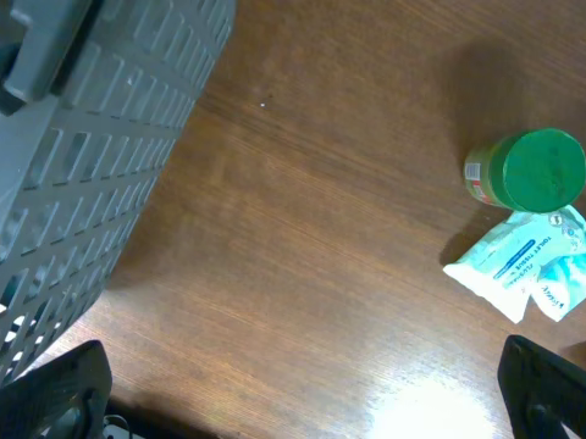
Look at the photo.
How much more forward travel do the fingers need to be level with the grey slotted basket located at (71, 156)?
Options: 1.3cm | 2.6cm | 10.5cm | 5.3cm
10.5cm

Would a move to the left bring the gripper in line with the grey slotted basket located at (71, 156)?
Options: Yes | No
Yes

